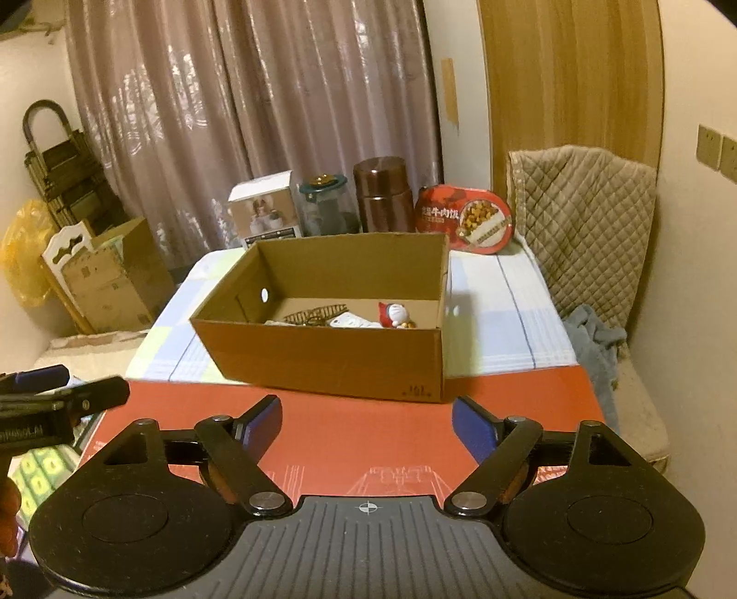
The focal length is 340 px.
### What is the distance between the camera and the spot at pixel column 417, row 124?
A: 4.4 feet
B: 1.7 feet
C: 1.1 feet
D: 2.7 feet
A

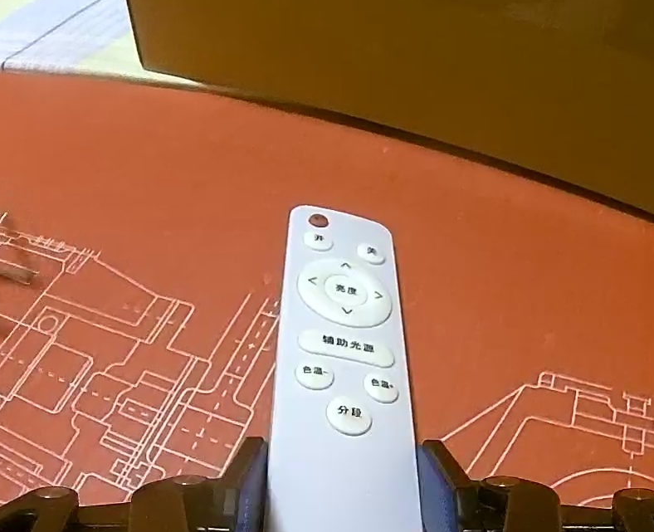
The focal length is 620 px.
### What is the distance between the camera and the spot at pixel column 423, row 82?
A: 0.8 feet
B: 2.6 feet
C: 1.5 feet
A

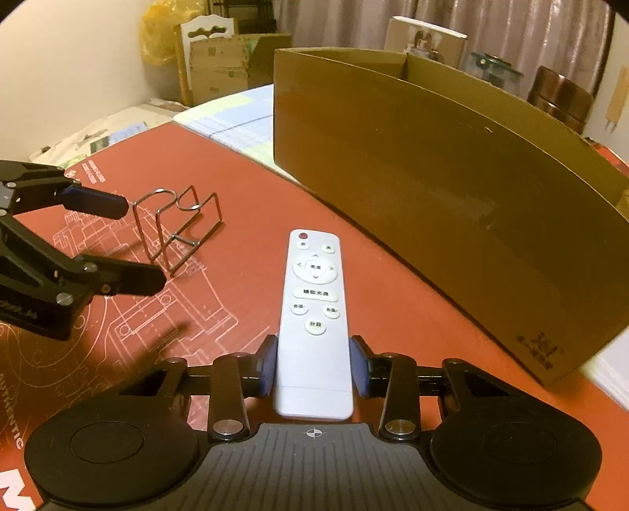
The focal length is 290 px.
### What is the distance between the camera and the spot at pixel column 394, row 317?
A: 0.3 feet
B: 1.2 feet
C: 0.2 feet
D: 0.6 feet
D

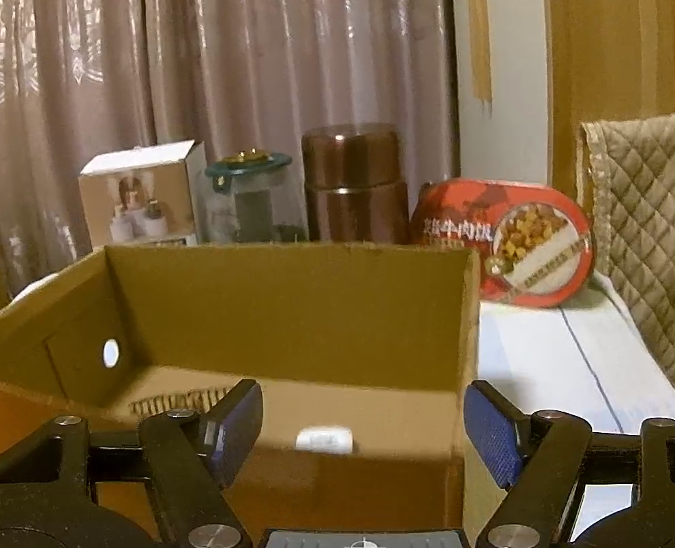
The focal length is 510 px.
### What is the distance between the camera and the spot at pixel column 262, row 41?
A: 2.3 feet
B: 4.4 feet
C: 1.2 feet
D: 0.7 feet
B

